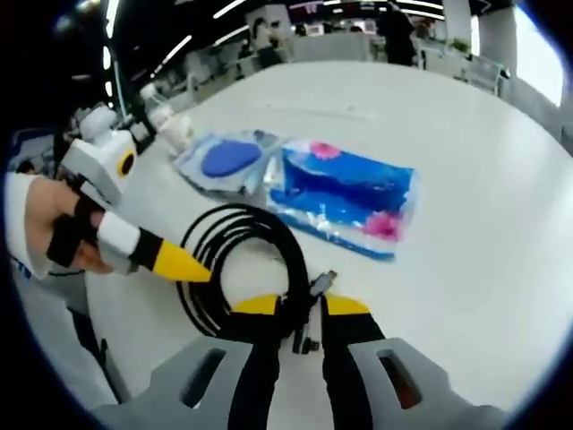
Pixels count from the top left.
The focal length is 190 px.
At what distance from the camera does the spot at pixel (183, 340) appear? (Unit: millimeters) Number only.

118

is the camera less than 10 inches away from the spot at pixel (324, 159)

Yes.

